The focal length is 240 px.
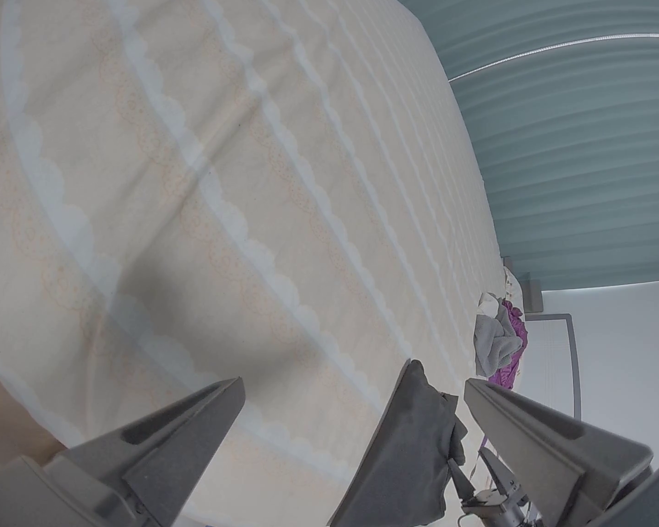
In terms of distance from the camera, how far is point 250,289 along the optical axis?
145 mm

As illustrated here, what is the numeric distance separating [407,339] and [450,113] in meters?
0.876

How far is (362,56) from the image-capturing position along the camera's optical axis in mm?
281

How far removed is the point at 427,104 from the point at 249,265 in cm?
60.0

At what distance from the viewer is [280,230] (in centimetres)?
16.5

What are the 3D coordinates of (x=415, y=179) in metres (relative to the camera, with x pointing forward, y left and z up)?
(0.348, -0.132, 0.133)

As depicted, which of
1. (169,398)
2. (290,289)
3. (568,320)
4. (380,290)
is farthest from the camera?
(568,320)

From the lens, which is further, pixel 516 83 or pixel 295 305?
pixel 516 83

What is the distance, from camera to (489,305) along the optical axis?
58.5 cm

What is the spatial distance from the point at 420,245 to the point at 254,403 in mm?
288

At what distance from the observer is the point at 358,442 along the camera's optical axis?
19.2 cm

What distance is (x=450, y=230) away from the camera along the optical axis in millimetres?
456

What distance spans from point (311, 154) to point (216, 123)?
3.21 inches

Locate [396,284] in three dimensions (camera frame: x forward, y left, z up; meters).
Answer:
(0.270, -0.078, -0.024)

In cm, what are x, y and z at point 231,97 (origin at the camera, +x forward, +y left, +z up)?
(14.1, 6.9, 11.4)

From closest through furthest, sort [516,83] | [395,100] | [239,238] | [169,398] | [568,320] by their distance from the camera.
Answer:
1. [169,398]
2. [239,238]
3. [395,100]
4. [516,83]
5. [568,320]

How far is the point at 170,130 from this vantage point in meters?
0.113

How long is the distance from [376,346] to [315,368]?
0.082 meters

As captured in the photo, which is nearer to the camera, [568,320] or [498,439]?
[498,439]

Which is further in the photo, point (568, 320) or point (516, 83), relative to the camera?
point (568, 320)

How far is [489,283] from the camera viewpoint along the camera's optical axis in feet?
2.509

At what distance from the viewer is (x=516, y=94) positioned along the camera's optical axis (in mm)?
928

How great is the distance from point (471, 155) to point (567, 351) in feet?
4.331
